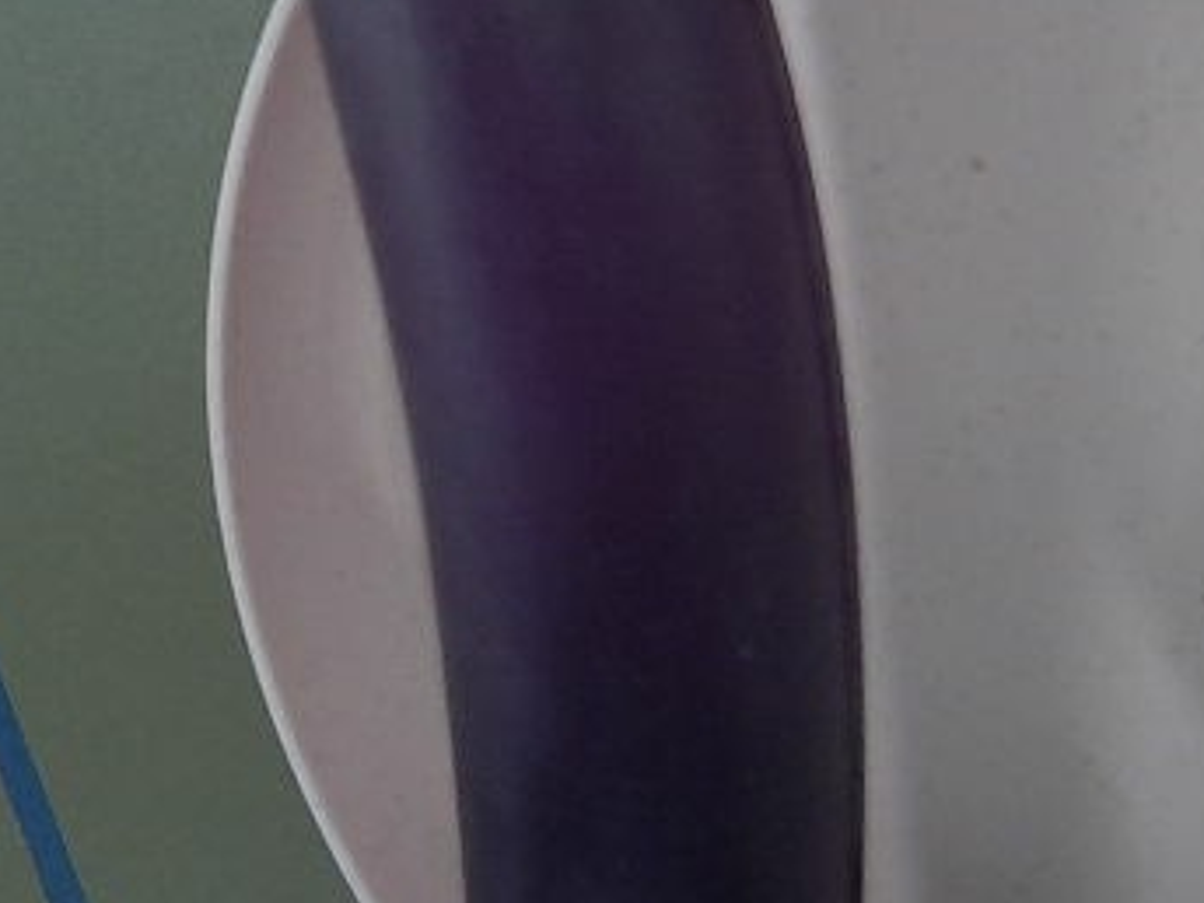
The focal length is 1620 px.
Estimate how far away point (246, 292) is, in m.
0.204
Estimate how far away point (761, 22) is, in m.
0.125
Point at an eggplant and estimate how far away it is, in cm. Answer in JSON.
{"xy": [575, 474], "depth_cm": 12.0}
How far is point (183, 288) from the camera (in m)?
0.249
